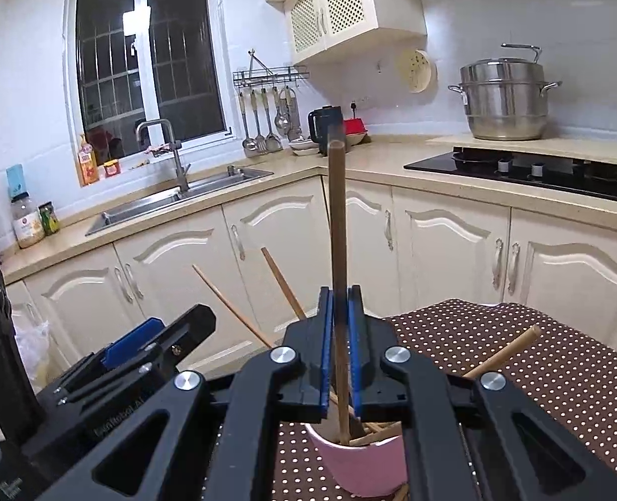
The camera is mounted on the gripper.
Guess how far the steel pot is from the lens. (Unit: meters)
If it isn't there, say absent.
0.660 metres.
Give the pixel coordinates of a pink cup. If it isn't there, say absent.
362,466
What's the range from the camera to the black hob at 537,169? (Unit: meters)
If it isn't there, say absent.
0.571 metres.
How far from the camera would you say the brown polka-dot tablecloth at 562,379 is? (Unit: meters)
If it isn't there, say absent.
0.237 metres.
